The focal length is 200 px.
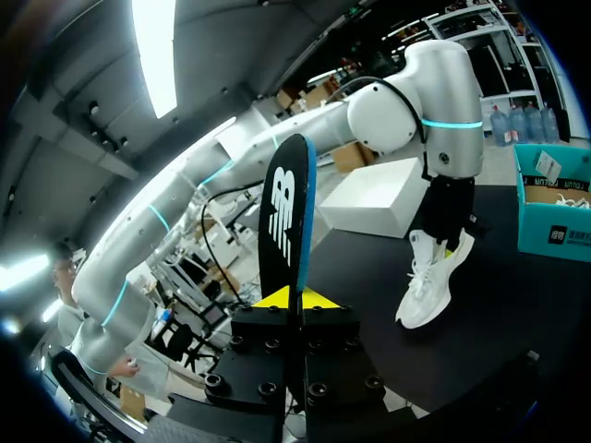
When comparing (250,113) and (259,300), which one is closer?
(259,300)

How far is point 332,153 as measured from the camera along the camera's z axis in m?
3.750

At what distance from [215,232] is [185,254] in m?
1.076

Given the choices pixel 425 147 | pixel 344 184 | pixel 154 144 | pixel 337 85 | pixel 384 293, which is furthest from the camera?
pixel 154 144

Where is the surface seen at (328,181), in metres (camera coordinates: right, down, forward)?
(0.649, -0.761, 4.005)

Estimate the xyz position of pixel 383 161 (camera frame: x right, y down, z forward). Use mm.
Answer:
(1540, -995, 3148)

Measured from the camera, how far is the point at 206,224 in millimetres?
3968

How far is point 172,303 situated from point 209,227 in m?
2.551

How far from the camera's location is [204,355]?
5.324ft

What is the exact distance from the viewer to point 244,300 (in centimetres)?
218.2

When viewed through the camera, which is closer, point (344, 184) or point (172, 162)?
point (344, 184)

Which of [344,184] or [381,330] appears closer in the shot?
[381,330]

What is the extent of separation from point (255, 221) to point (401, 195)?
1.561 meters

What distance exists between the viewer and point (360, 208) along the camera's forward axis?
650mm

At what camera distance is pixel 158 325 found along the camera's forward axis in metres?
1.337

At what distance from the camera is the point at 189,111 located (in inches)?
147.37

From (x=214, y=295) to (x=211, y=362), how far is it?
86.9 cm

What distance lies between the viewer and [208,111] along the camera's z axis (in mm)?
4087

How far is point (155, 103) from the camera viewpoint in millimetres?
1397

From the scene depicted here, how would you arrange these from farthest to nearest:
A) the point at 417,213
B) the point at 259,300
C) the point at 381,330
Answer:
the point at 259,300 > the point at 417,213 > the point at 381,330

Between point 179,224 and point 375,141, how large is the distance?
1.740 metres

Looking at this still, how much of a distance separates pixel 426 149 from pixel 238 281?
3.211 m

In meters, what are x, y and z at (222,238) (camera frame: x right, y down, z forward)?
(-1.478, 0.409, 3.651)
